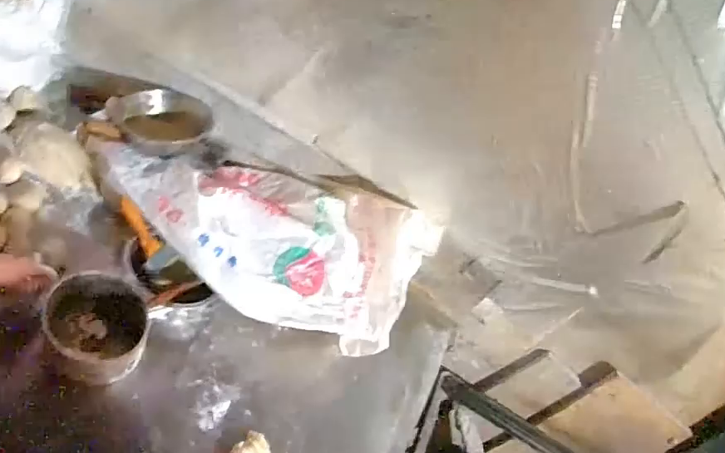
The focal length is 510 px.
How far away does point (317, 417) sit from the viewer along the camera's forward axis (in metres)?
0.79

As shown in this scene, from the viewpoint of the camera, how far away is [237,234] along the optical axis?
818 millimetres

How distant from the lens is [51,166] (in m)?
0.81

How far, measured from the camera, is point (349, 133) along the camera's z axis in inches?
35.84

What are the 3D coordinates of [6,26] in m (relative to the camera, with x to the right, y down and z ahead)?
(-0.654, -0.398, 0.746)

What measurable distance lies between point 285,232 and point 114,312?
31.2cm

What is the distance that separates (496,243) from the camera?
925mm

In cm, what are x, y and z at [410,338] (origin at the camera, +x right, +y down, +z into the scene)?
(10.0, 21.5, 98.5)

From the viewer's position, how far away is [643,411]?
965 mm

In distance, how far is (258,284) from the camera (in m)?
0.80

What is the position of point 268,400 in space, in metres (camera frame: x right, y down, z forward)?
(-0.140, 0.277, 0.771)

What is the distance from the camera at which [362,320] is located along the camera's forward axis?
2.685ft

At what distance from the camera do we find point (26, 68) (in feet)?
2.86
